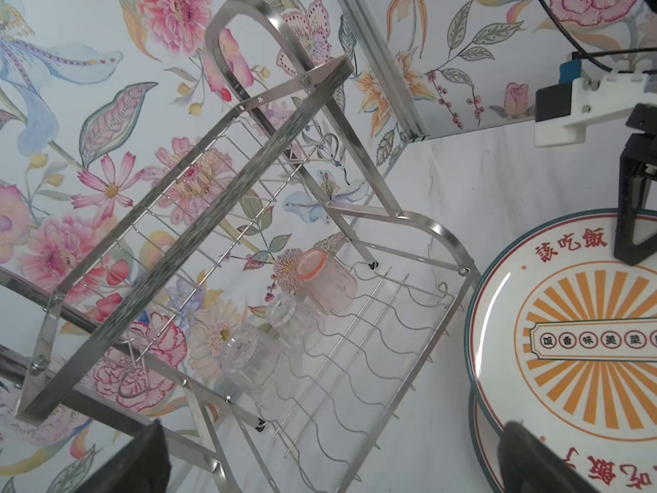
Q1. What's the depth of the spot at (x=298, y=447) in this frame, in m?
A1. approximately 0.469 metres

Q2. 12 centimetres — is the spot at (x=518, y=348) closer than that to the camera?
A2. no

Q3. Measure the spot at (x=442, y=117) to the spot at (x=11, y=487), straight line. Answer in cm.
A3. approximately 100.3 centimetres

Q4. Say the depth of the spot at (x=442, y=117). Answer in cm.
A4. approximately 82.4 centimetres

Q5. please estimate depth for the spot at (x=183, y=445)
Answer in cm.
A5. approximately 30.1 centimetres

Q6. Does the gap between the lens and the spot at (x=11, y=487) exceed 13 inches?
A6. yes

